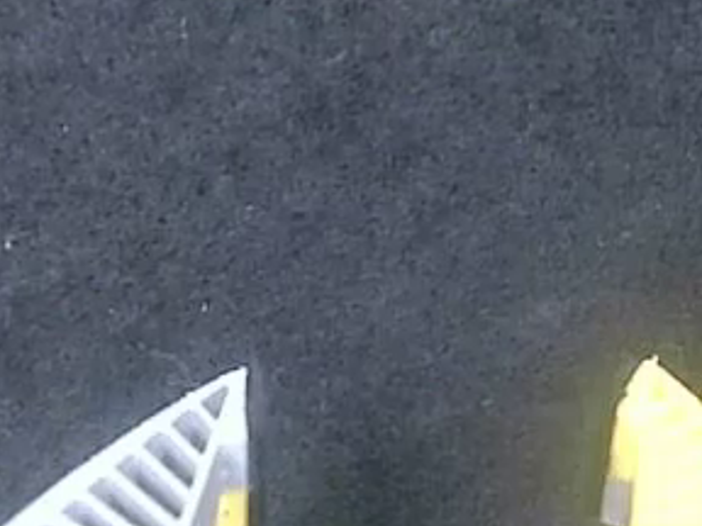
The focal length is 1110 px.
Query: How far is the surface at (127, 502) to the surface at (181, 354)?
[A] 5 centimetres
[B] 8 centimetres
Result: A
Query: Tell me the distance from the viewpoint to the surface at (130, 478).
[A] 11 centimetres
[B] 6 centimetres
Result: A
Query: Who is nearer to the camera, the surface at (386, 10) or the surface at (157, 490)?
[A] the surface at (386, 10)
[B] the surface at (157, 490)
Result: B
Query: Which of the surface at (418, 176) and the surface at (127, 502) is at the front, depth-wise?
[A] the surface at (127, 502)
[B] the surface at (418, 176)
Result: A
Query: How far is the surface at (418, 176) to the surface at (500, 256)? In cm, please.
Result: 2 centimetres
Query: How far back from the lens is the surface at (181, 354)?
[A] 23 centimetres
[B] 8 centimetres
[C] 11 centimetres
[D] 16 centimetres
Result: D
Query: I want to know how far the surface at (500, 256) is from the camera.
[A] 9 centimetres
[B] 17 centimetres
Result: B
